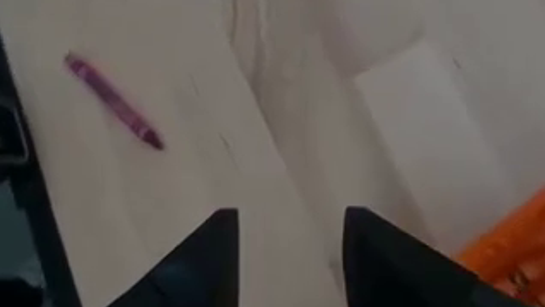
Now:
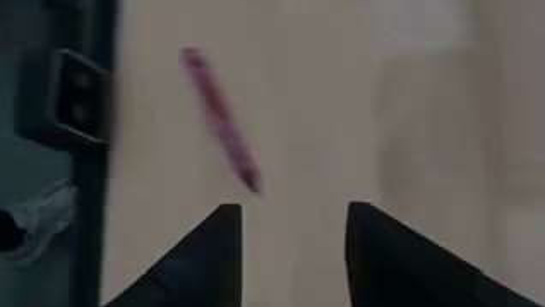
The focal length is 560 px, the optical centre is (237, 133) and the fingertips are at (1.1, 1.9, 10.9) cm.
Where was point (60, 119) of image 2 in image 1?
out of view
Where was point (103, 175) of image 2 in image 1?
[44, 191]
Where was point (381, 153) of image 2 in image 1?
[247, 71]
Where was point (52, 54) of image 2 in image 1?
out of view
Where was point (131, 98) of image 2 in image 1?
[40, 118]
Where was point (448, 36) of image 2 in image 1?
out of view
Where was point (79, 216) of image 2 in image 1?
[33, 234]
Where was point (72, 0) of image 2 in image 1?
out of view
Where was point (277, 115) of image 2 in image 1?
[156, 79]
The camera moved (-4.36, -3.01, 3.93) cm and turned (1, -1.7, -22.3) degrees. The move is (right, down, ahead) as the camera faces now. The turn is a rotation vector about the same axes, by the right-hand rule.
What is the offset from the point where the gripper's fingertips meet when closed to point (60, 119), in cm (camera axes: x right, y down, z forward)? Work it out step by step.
In image 1: out of view, so can't triangulate
Depth by eye: about 28.0 cm
Right of the camera = (x - centre x) * depth / focal length = (60 - 237) * 28.0 / 560 = -8.8 cm
Down from the camera = (y - centre y) * depth / focal length = (119 - 133) * 28.0 / 560 = -0.7 cm
From the fingertips = (right, down, depth) - fingertips = (-8.8, -0.7, 28.0) - (1.1, 1.9, 10.9) = (-9.9, -2.6, 17.1) cm
Would closing now pinch that exact spot? no
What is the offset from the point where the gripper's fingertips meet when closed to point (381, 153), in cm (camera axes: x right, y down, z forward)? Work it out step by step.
In image 1: (247, 71)
Lens distortion: small
Without the rotation = (247, 71) rotated by (-1, 1.7, 22.3) degrees = (284, 92)
Parallax in x = 284 - 381 = -97 px
Pixels from centre = 284 - 237 = 47 px
Depth = (focal length * move right - pixels from centre * move ahead) / parallax = (560 * (-4.36) - 47 * 3.93) / (-97) = (-2441.6 - 184.71) / (-97) = -2626.31 / (-97) = 27.1 cm
Right of the camera = (x - centre x) * depth / focal length = (381 - 237) * 27.1 / 560 = 7.0 cm
Down from the camera = (y - centre y) * depth / focal length = (153 - 133) * 27.1 / 560 = 1.0 cm
From the fingertips = (right, down, depth) - fingertips = (7.0, 1.0, 27.1) - (1.1, 1.9, 10.9) = (5.9, -0.9, 16.2) cm
Would closing now pinch that exact spot? no
